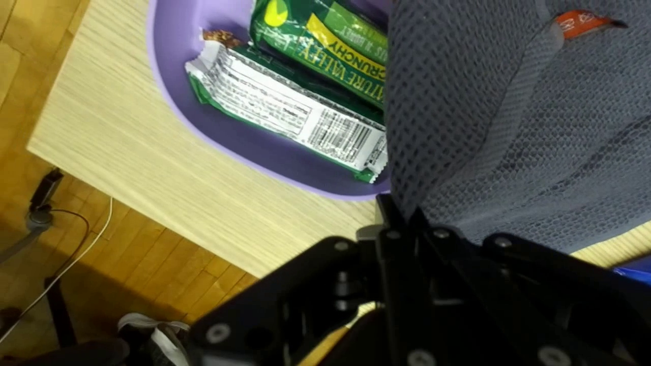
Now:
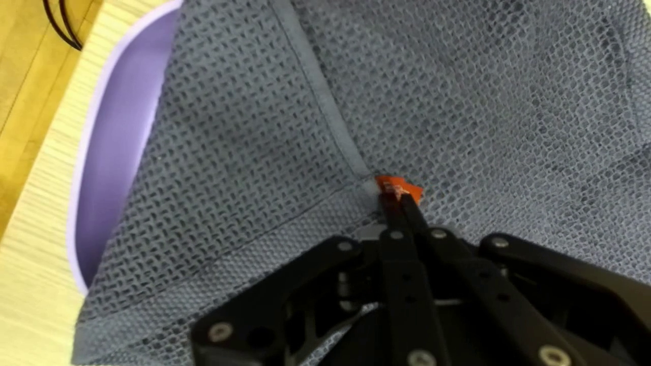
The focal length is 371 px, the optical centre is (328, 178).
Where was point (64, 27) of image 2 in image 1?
out of view
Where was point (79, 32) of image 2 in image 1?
out of view
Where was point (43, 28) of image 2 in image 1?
out of view
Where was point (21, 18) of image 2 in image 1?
out of view
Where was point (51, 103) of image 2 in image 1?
out of view
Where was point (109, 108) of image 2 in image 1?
out of view
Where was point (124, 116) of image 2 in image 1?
out of view
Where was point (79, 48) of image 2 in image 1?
out of view
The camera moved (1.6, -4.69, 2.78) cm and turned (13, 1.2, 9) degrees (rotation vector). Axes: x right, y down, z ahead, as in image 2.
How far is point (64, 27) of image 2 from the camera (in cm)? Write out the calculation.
In image 1: out of view, so can't triangulate
Estimated depth ≈ 81.6 cm
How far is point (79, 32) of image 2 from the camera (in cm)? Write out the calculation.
In image 1: out of view, so can't triangulate
Estimated depth ≈ 82.1 cm
